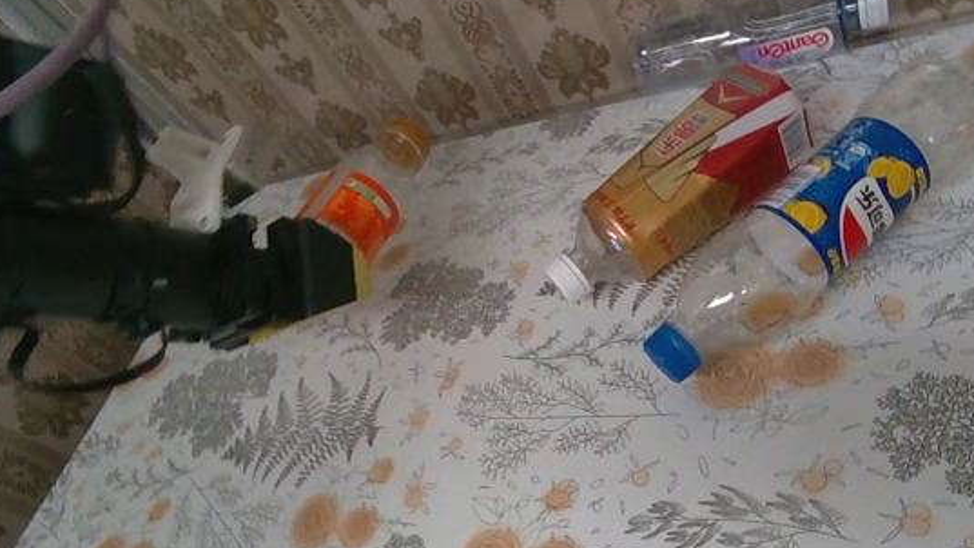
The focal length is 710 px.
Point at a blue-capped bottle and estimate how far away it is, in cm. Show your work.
Position in the image: (924, 131)
Opposite edges: (784, 184), (852, 260)
Size in the image = sqrt((852 - 784)**2 + (260 - 184)**2) = 102 px
Actual size ~ 5.3 cm
Depth = focal length * actual size / size in the image = 710 * 5.3 / 102 = 36.9 cm
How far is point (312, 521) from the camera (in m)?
0.479
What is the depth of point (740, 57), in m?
0.517
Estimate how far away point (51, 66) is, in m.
0.312
